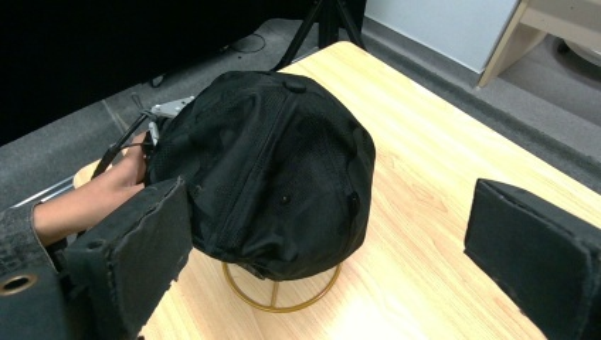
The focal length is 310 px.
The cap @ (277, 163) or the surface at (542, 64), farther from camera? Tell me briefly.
The surface at (542, 64) is the more distant one.
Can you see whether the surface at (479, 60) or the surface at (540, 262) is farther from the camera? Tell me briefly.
The surface at (479, 60) sits farther back.
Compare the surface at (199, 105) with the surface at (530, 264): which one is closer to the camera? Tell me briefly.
The closer one is the surface at (530, 264).
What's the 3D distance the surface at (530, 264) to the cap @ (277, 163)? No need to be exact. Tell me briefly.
Best guess: 147 millimeters.
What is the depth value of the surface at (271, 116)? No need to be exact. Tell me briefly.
I'd say 191 millimeters.
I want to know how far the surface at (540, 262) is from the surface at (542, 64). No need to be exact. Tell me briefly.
About 1975 millimeters apart.
